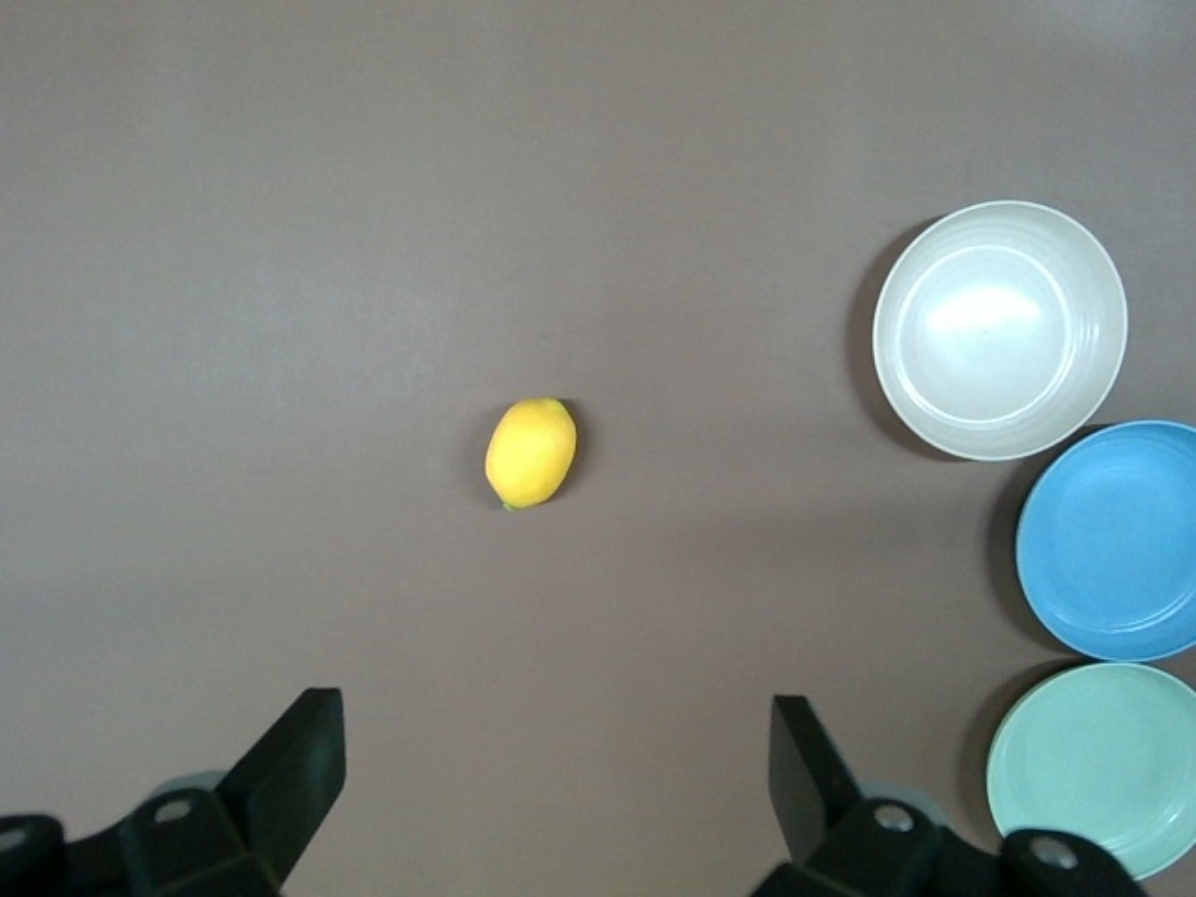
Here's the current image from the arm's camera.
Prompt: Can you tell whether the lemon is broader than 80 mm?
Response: nope

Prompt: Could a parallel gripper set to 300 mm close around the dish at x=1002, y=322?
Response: yep

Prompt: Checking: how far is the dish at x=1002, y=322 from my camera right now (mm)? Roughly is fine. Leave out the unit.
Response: 570

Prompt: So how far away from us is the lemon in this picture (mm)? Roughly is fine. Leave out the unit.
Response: 531

